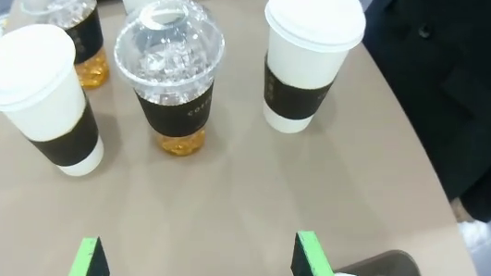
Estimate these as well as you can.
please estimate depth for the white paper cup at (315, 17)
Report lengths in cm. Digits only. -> 26.1
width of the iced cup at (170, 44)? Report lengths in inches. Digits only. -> 3.1
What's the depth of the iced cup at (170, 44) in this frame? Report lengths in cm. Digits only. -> 23.5
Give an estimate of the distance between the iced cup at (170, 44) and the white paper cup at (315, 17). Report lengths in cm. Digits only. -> 12.2
